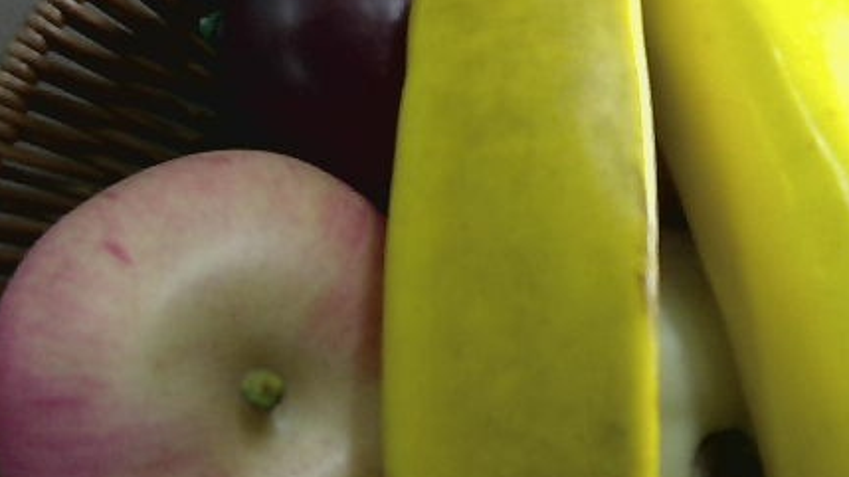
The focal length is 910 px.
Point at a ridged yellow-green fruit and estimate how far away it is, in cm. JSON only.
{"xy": [519, 384], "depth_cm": 11.6}
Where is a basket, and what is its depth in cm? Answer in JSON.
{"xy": [97, 92], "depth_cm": 19.4}
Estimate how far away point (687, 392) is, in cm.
15.4
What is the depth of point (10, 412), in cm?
14.0
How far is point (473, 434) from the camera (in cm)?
11.8
